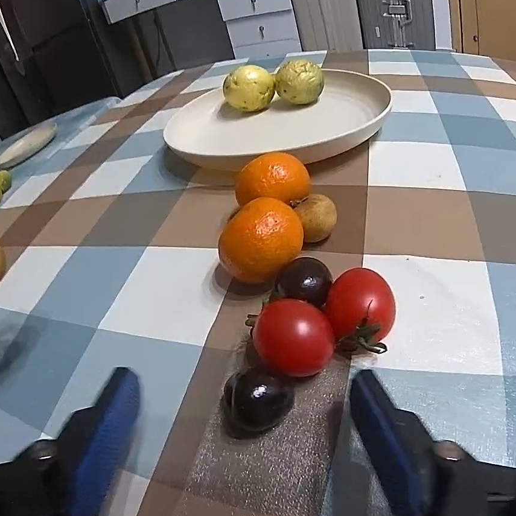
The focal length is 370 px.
Seen from the wrist camera, is moving the small brown fruit at column 317, row 211 toward the plate at column 32, row 140 a move to the right or to the left?
Answer: left
Someone wants to drag the red tomato at column 294, row 341 to the plate at column 32, row 140. Do they drag it right or left in the picture?
Answer: left
The red tomato at column 294, row 341 is the goal: which vertical direction on screen gets the plate at column 32, row 140 there?
Answer: down
Is the red tomato at column 294, row 341 wider than a width of 2 cm?
Answer: Yes.
Moving the plate at column 32, row 140 so it sits at the red tomato at column 294, row 341: farther from the camera, or closer to the camera?
Answer: closer
